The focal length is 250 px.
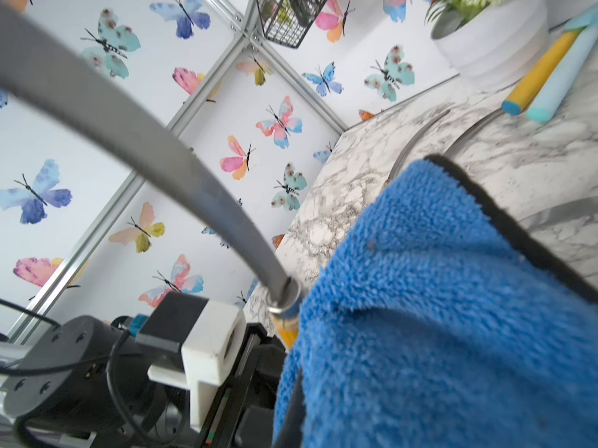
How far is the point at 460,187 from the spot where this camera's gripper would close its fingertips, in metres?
0.075

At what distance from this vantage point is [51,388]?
15.6 centimetres

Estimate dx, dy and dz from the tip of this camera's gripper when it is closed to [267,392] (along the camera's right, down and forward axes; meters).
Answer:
(-0.031, 0.061, 0.085)

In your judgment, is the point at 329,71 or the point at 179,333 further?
the point at 329,71

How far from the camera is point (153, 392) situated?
0.613ft

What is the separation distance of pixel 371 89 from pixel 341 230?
0.395m

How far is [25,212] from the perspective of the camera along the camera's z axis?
0.600m

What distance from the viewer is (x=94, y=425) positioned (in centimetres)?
16.6

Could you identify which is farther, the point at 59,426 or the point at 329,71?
the point at 329,71

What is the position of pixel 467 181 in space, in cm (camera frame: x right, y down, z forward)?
(4.4, -1.0, 6.2)

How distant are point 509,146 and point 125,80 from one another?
811 mm

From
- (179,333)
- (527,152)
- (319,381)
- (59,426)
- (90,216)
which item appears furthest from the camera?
(90,216)

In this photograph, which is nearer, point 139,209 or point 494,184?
point 494,184

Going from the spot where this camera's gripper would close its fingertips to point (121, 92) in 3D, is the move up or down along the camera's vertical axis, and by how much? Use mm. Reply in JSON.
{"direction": "up", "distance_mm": 72}

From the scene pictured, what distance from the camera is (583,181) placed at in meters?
0.207

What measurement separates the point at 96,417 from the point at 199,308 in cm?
10.3

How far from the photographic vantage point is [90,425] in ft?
0.539

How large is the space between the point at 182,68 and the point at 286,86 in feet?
0.941

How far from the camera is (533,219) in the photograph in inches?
8.91

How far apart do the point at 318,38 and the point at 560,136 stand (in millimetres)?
565

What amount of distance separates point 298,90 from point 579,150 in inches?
28.05

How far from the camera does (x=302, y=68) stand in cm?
74.2

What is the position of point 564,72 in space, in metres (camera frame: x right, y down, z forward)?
(0.297, -0.159, 0.252)

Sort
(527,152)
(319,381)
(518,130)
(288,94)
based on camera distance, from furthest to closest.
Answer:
(288,94) > (518,130) > (527,152) > (319,381)

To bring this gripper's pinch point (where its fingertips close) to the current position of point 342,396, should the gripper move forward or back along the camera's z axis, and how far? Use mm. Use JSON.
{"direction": "back", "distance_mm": 44}

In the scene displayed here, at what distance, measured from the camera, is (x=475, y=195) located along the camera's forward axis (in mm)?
60

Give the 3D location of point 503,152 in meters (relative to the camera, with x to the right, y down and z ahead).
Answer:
(0.256, -0.083, 0.290)
